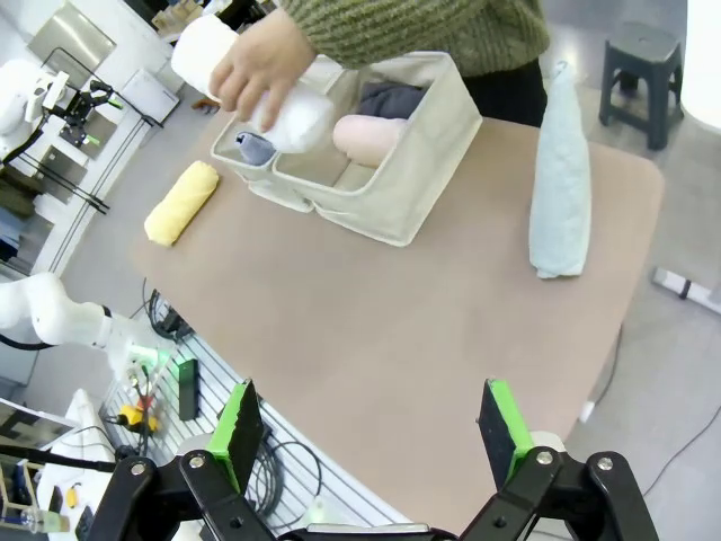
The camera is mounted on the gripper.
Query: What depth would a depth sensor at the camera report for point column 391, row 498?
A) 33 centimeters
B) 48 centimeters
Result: B) 48 centimeters
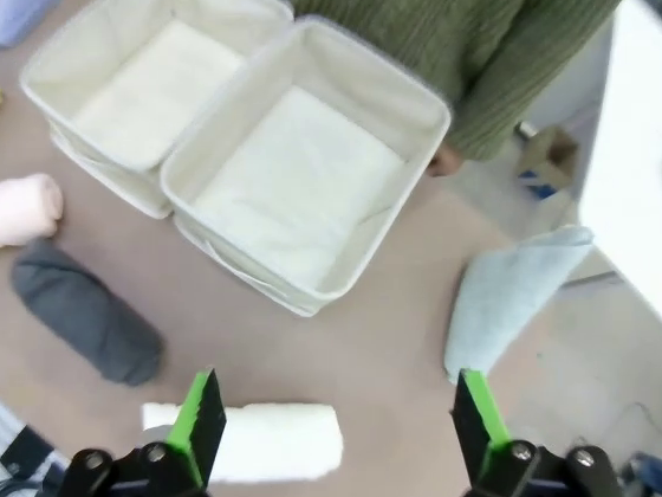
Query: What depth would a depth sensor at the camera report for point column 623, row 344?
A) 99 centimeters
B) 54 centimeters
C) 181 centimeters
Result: C) 181 centimeters
